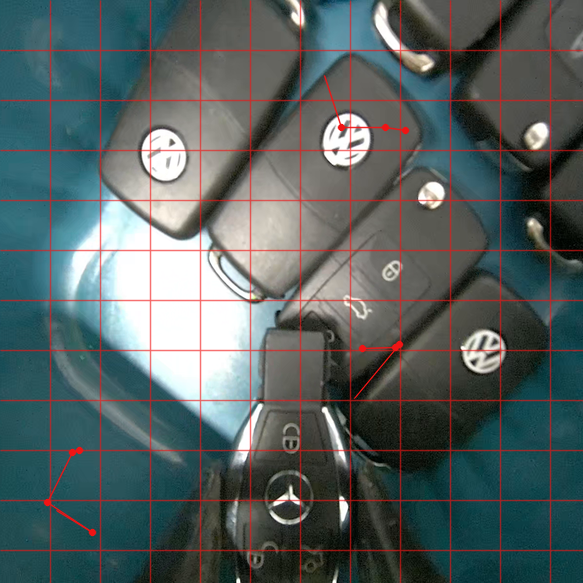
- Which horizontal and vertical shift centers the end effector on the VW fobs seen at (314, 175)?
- Approximately 0.003 m to the right and 0.075 m up.
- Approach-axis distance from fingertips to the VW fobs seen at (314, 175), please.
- It's 0.028 m.
